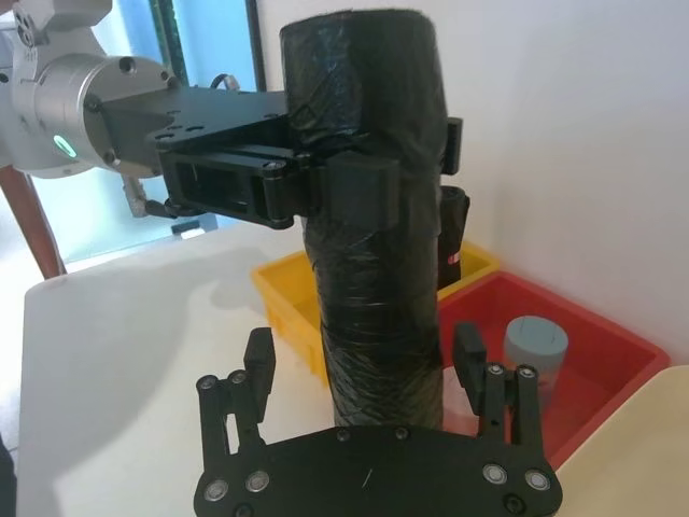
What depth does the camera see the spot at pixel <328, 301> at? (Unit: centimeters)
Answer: 16.2
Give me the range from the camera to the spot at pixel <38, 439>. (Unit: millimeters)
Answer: 404
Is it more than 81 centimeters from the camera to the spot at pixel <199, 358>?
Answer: No
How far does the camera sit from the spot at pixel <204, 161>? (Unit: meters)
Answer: 0.131
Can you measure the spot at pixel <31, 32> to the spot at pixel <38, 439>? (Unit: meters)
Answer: 0.376
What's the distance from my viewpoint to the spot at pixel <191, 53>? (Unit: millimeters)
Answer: 1387
